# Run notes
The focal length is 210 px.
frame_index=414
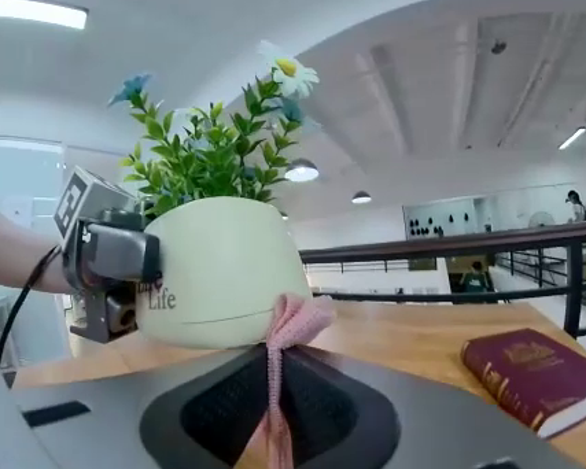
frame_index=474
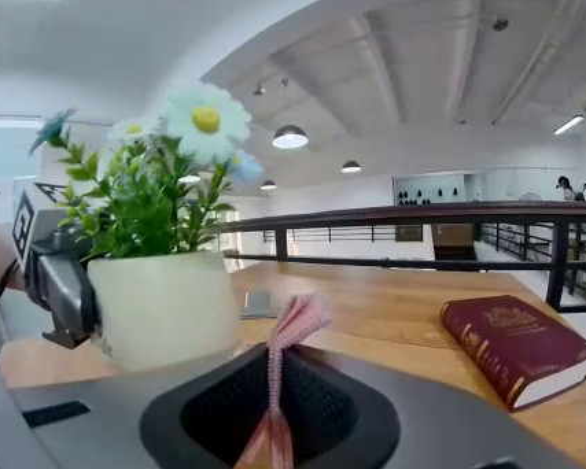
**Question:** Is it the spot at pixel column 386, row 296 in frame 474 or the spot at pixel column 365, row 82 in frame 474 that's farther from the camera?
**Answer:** the spot at pixel column 365, row 82 in frame 474

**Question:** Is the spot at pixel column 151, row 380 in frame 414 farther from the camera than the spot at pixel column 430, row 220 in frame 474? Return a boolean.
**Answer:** false

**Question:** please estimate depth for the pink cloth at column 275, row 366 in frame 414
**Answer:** 9.4 centimeters

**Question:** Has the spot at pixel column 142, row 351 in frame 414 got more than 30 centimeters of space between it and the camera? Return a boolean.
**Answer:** true

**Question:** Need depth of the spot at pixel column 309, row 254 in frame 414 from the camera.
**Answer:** 102.7 centimeters

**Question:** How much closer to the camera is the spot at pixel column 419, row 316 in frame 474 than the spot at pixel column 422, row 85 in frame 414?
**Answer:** 243.8 centimeters

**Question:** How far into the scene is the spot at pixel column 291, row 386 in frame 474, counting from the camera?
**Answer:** 8.6 centimeters

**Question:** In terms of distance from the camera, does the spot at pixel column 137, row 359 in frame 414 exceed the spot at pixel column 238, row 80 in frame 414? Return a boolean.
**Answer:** false

